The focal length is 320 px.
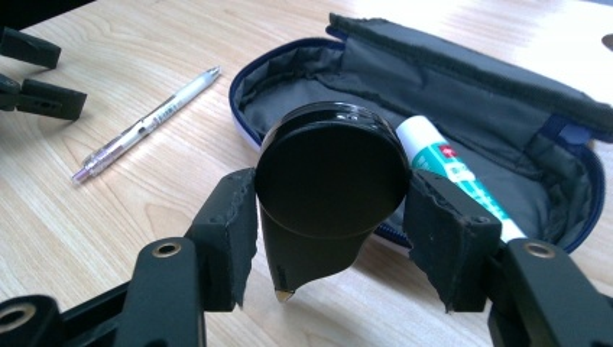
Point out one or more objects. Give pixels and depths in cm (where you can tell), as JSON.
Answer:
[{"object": "open pencil case", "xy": [498, 109], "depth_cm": 19.8}, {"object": "glue stick", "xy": [450, 169]}]

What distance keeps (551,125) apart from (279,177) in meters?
0.178

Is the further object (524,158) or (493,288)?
(524,158)

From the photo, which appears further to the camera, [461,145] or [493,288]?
[461,145]

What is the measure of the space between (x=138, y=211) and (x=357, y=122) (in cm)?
17.1

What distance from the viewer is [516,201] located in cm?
18.6

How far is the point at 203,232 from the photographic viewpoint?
0.067 meters

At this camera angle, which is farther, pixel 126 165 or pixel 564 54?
pixel 564 54

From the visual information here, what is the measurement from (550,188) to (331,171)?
171mm

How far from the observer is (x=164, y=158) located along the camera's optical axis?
0.227 metres

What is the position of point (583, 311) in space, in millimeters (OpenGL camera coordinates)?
(43, -22, -49)

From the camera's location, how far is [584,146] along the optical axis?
172 millimetres

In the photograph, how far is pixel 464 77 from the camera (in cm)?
20.3

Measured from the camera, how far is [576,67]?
281 mm

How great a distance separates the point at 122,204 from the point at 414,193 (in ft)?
0.622

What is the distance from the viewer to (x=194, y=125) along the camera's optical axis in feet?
0.812

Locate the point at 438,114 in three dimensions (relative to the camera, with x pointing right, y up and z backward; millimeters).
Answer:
(95, 42, -224)

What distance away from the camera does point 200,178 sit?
0.215 metres
